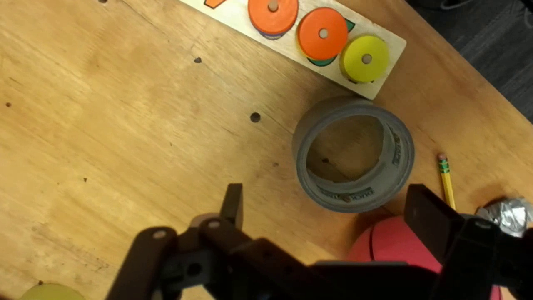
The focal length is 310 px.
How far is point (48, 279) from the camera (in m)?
0.344
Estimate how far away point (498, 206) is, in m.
0.289
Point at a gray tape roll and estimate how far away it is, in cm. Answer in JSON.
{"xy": [356, 196], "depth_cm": 26.4}
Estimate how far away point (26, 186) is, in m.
0.306
